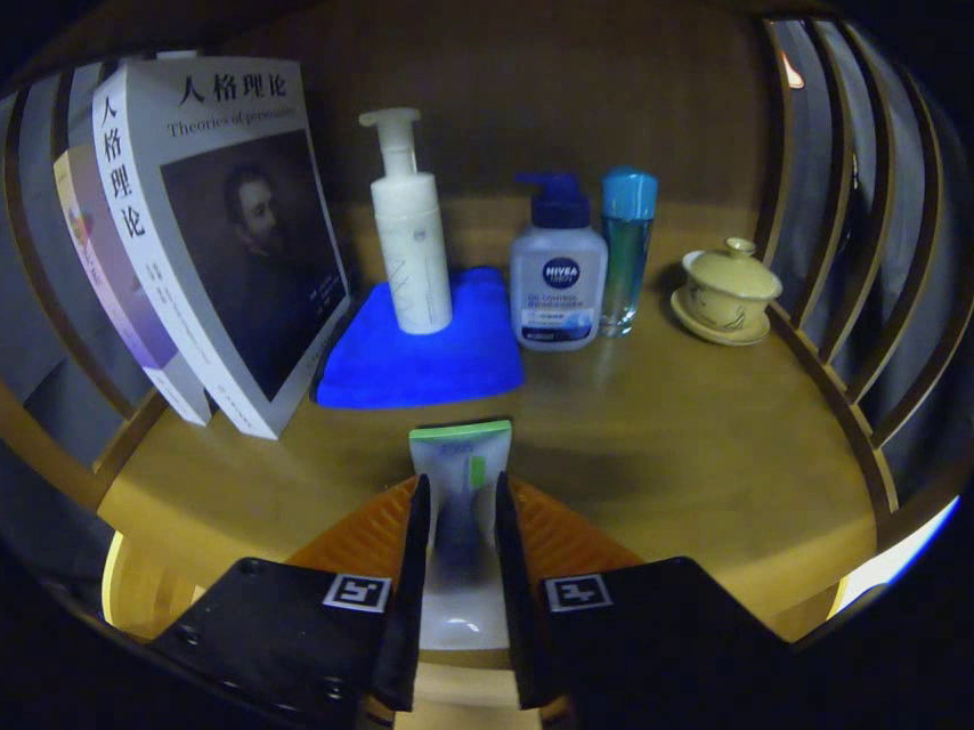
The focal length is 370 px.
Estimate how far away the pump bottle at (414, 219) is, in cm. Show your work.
True span ≈ 4.2 cm
Endpoints: (376, 226), (441, 215)
Span in pixels = √((441 − 376)² + (226 − 215)²) = 66 px
Depth = focal length × true span / span in pixels = 370 × 4.2 / 66 = 23.5 cm
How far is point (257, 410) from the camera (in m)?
0.195
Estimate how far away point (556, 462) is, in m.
0.190
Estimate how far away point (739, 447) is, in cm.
17.4
